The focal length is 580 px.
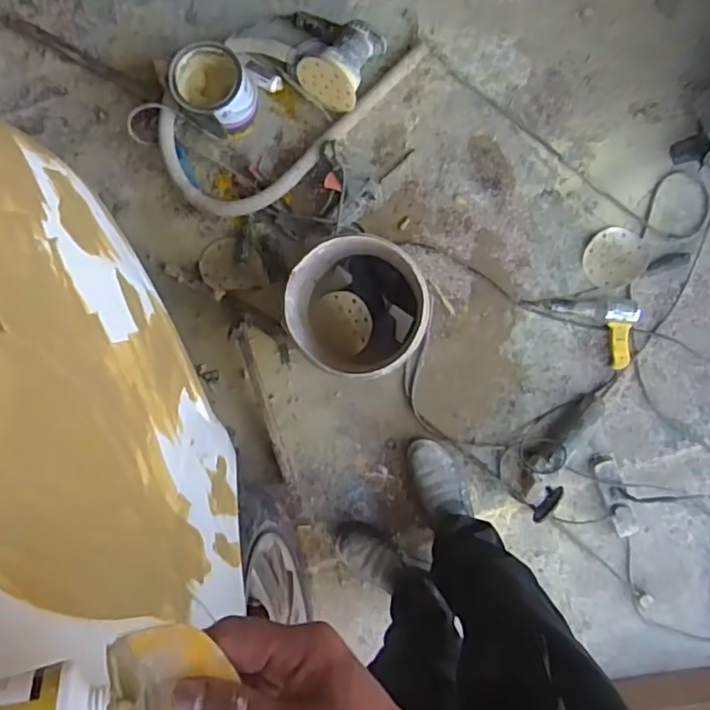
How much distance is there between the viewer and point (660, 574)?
126.7 centimetres

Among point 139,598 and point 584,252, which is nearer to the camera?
point 139,598

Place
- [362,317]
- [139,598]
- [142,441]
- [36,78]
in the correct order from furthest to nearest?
[36,78], [362,317], [142,441], [139,598]

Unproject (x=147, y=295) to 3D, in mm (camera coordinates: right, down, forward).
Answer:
(-305, -90, 878)

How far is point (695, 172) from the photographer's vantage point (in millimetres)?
1220

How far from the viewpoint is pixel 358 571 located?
1.281 metres

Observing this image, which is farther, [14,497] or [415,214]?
[415,214]

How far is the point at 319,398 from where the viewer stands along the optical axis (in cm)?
130.6

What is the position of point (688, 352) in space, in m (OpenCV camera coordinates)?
(0.736, -0.006, 1.250)

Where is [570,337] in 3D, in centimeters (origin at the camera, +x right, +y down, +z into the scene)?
(48.0, -3.9, 127.1)

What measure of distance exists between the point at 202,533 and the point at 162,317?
33.2 centimetres

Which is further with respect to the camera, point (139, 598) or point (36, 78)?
point (36, 78)

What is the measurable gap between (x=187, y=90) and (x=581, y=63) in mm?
893

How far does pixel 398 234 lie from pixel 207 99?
20.43 inches

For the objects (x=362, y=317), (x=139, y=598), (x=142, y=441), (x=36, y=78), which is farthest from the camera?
(x=36, y=78)

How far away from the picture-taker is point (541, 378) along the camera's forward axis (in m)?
1.272

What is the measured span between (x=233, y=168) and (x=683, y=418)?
1146 millimetres

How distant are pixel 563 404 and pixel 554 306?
0.706 ft

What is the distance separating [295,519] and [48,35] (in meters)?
1.244

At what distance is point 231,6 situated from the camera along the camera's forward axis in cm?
132.0

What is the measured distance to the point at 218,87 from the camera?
1281 mm

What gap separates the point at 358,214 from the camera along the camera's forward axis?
4.144ft

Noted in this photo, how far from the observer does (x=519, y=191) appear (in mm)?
1285
